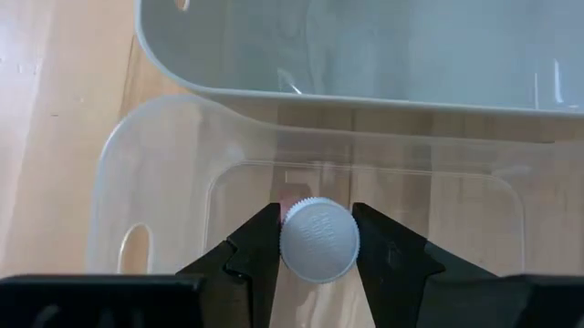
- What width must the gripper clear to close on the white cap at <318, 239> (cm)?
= 2.4
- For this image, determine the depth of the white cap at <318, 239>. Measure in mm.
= 87
